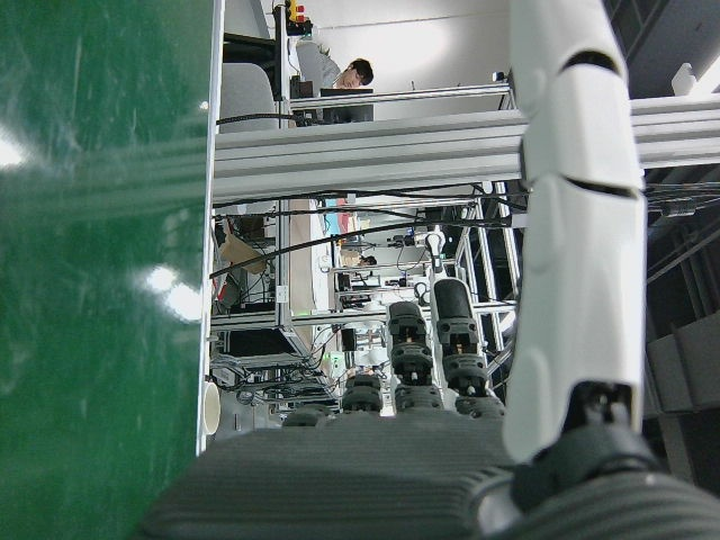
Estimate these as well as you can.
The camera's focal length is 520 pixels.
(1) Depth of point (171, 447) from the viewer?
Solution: about 0.253m
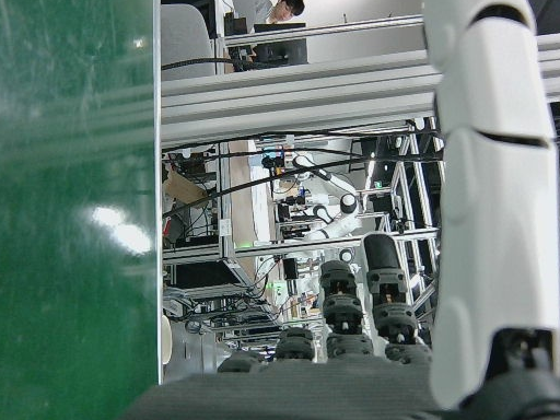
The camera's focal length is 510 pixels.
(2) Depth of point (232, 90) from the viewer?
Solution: about 0.525m
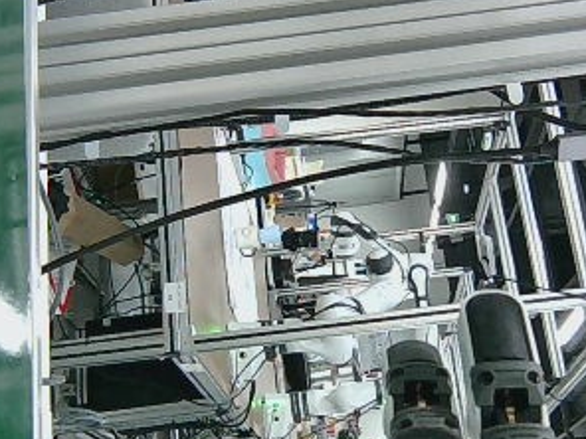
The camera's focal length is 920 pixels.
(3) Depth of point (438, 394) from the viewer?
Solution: about 0.234m
